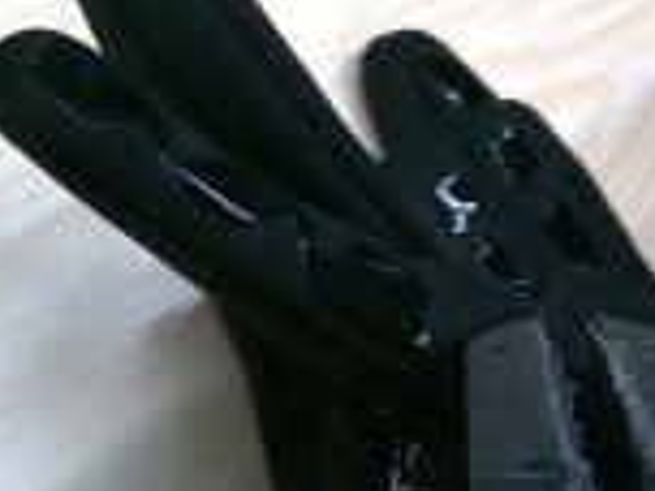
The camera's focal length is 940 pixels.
How far from the camera would you say pixel (x=118, y=441) is? Use centimetres.
In this image, the depth of pixel (x=118, y=441) is roughly 17.3 centimetres.
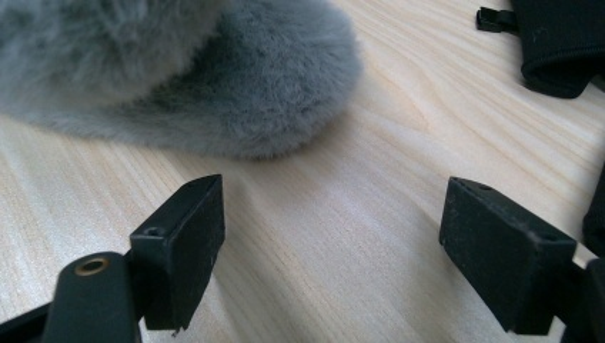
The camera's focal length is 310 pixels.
How far from the camera would you say pixel (x=161, y=232) is? Use centimetres.
In this image, the depth of pixel (x=161, y=232) is roughly 6.0 centimetres.
